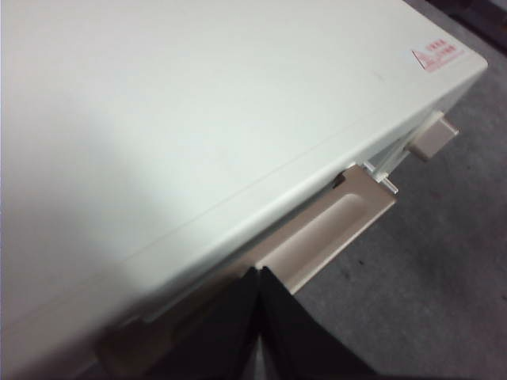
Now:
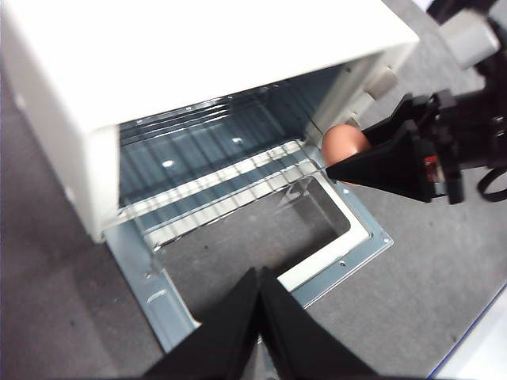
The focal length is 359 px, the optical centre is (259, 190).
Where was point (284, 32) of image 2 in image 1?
[266, 106]
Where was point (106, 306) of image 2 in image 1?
out of view
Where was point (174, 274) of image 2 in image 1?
out of view
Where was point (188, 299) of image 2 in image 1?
out of view
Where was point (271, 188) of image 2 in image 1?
hidden
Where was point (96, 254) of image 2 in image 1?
out of view
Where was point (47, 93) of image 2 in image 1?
out of view
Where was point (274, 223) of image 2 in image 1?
hidden
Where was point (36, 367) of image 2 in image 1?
out of view
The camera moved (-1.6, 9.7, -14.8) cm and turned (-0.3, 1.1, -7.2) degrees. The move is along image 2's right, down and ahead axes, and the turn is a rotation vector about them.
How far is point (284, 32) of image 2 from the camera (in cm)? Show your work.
Match in image 1: (266, 106)
Lens distortion: small
Without the rotation = (266, 106) rotated by (0.3, -1.1, 7.2) degrees = (270, 105)
Shift in y = 105 − 32 = 73 px
Pixels from centre = 105 − 190 = -85 px
Depth = (focal length × move down − pixels from centre × move ahead) ÷ shift = (359 × 9.7 − (-85) × (-14.8)) ÷ 73 = (3482.3 − 1258) ÷ 73 = 2224.3 ÷ 73 = 30.5 cm
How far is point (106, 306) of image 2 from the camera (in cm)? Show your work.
Match in image 1: out of view, so can't triangulate
Depth ≈ 34.5 cm
